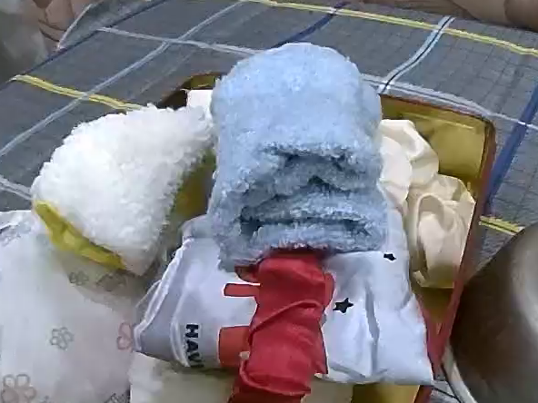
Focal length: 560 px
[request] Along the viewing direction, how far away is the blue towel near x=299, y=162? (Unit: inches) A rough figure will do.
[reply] 6
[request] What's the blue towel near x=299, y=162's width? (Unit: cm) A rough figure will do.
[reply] 5
